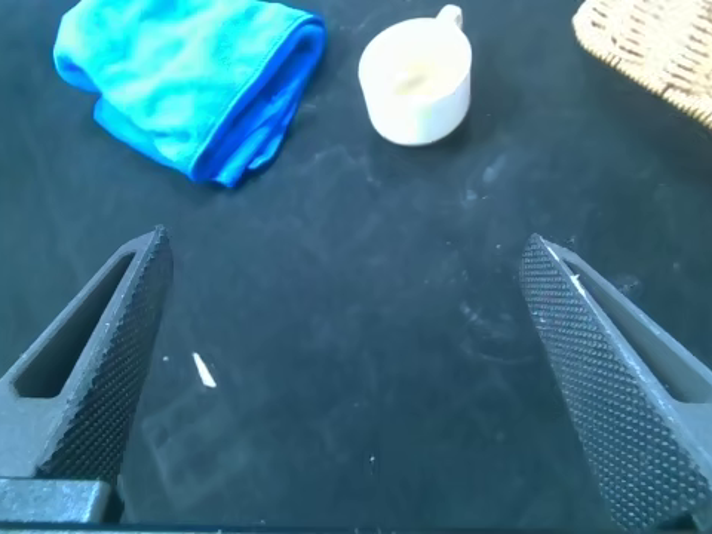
Question: How far does the camera sit from the cloth at pixel (187, 74)?
Answer: 11.0 inches.

Question: What distance is the spot at pixel (555, 426) from the camera at?
Answer: 8.1 inches.

Question: Work out how far the cup at pixel (414, 82) is from the camera's viewpoint.
Answer: 10.4 inches.

Question: Is it the spot at pixel (12, 427) or the spot at pixel (513, 217) that's farther from the camera?
Answer: The spot at pixel (513, 217).

Question: Check: the spot at pixel (119, 267) nearer than 3 inches to camera?
Answer: No.

Question: I want to know how far the cup at pixel (414, 82) is from the spot at pixel (82, 196).
Answer: 8.9 inches.

Question: What is the depth value of the spot at pixel (82, 196)?
Answer: 12.1 inches.

